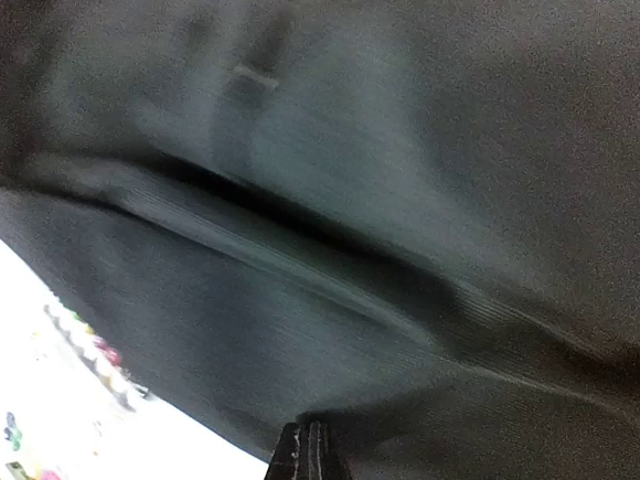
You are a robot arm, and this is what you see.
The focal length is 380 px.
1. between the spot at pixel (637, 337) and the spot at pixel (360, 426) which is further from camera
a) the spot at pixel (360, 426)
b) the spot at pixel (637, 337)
a
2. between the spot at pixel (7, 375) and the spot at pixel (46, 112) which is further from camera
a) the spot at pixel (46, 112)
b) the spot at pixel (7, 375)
b
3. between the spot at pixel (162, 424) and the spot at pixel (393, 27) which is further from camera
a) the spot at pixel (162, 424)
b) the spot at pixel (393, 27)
a
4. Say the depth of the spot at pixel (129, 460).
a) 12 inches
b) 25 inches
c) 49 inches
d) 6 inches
d
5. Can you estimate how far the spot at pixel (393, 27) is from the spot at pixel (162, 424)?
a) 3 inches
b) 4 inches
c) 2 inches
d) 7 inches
d
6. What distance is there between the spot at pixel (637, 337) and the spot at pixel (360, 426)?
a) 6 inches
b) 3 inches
b
